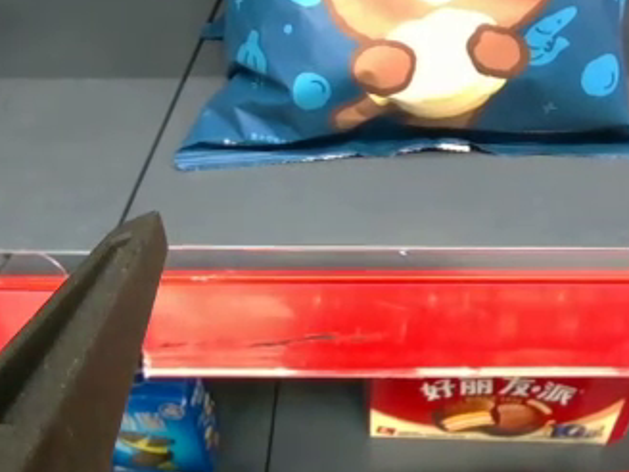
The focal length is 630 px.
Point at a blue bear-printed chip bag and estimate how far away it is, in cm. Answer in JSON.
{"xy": [424, 22], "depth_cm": 22.7}
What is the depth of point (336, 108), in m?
0.245
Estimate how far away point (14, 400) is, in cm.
8.0
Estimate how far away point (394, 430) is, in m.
0.611
